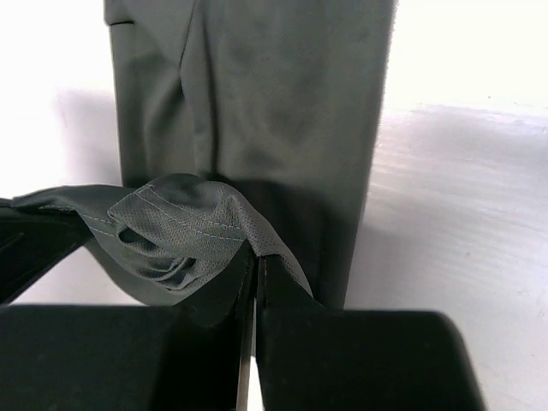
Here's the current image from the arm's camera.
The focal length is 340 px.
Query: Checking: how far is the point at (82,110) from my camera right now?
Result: around 273 mm
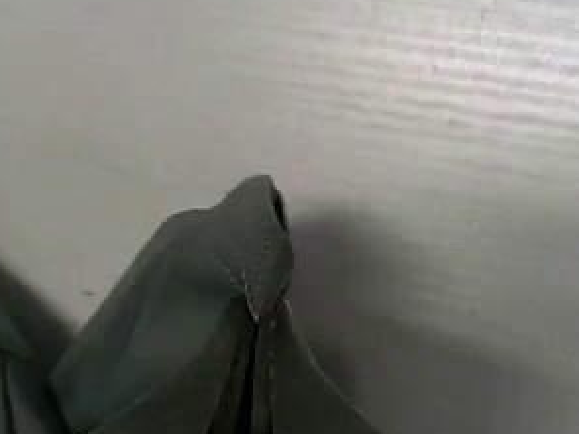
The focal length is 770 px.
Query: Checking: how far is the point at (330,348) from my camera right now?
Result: around 221 mm
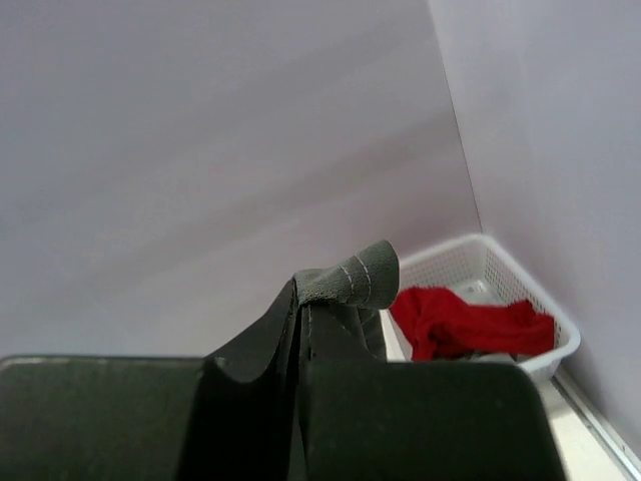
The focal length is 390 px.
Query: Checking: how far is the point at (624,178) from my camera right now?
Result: around 358 mm
